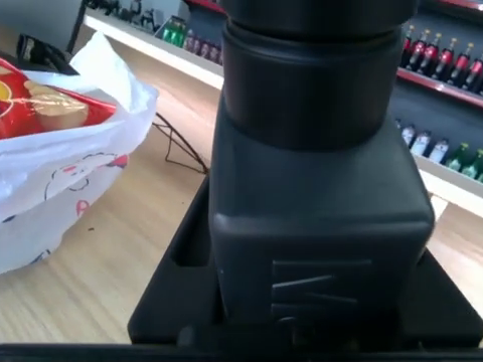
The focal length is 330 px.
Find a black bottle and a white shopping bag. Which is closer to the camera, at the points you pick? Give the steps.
Black bottle: pixel (458, 73), depth: about 152.0 cm
White shopping bag: pixel (24, 182), depth: about 22.7 cm
Compare the depths: 22.7 < 152.0
Closer: white shopping bag
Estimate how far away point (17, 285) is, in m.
0.259
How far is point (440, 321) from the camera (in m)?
0.069
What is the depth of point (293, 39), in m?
0.053
